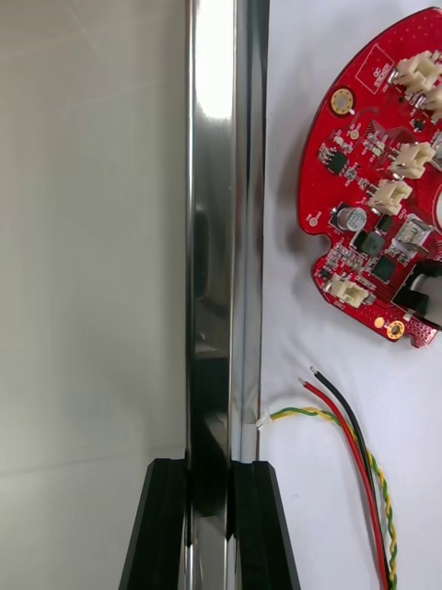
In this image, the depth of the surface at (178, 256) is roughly 0.114 m.
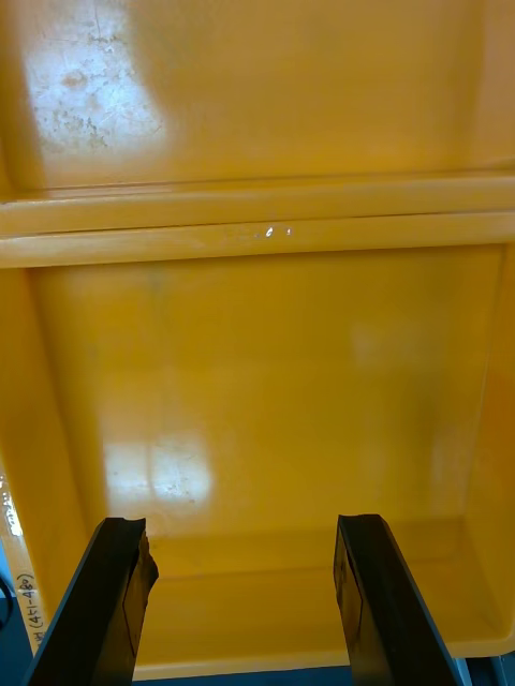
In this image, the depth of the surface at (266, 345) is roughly 0.282 m.
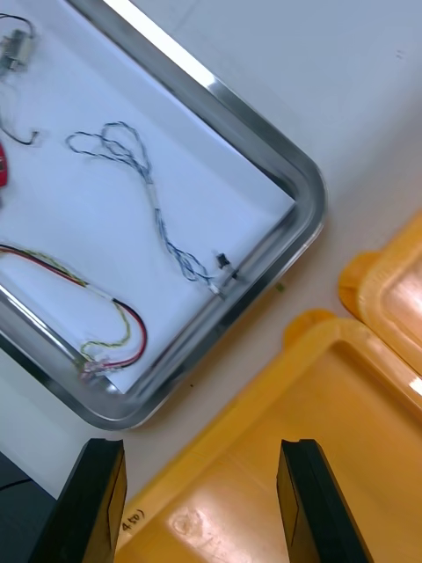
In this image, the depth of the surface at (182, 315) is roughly 0.284 m.
